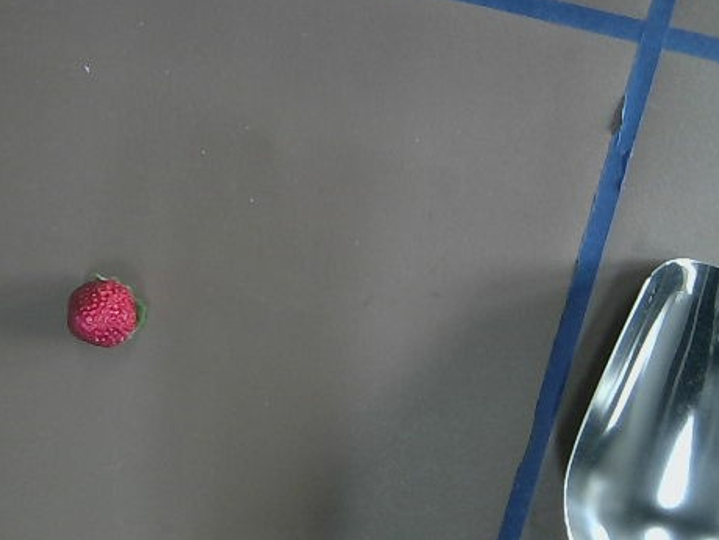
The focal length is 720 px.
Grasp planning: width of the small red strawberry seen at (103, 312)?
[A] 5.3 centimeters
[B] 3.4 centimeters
[B] 3.4 centimeters
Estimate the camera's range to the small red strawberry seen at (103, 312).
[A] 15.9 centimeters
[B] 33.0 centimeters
[B] 33.0 centimeters
